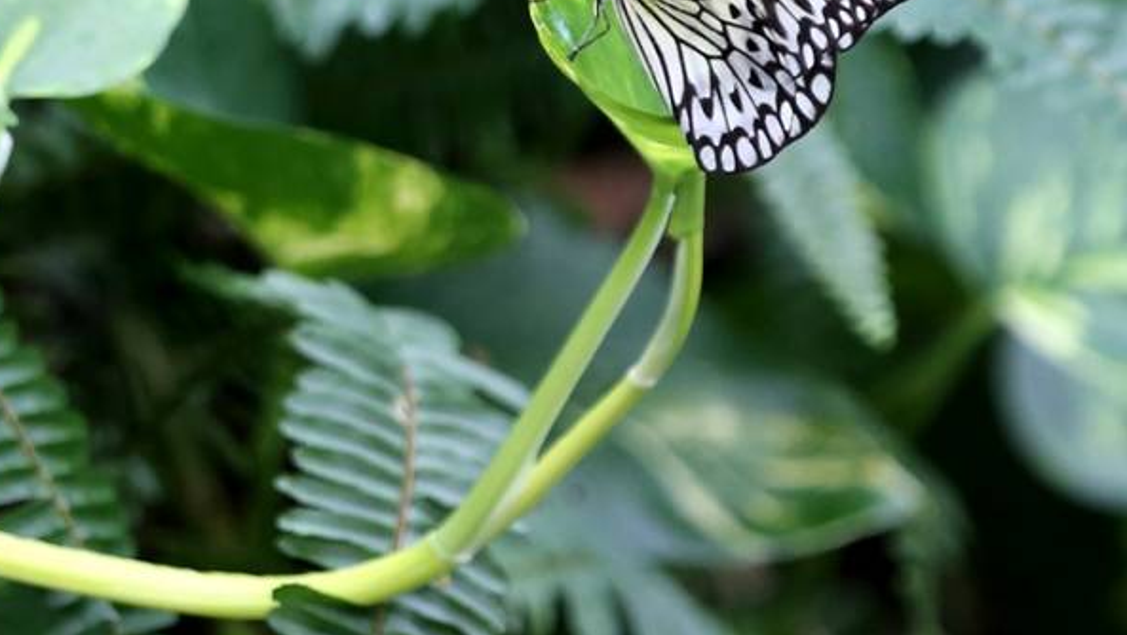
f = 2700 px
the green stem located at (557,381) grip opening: 0.2 in
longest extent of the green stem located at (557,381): 3.0 in
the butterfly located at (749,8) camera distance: 19.6 in
